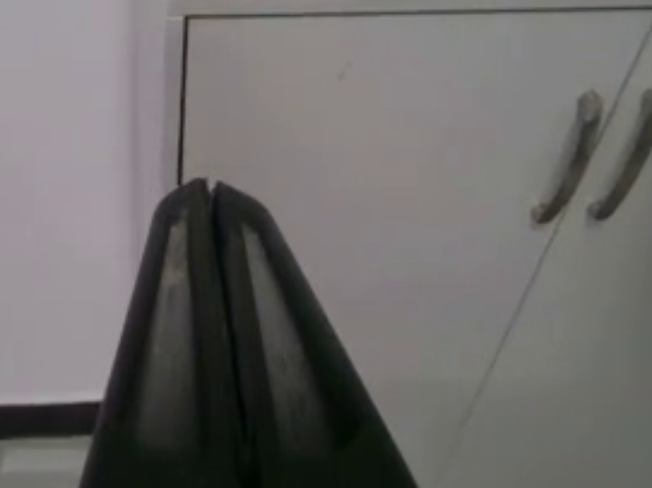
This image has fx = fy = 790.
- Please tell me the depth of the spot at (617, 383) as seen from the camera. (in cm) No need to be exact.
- ~60 centimeters
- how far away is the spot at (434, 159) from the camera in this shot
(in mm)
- ~412 millimeters
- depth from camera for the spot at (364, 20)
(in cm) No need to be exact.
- ~35 centimeters
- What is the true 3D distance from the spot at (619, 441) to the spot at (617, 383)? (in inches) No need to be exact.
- ~3 inches
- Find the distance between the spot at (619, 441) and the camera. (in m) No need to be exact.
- ~0.65 meters
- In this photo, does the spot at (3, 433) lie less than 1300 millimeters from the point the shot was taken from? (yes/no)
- yes
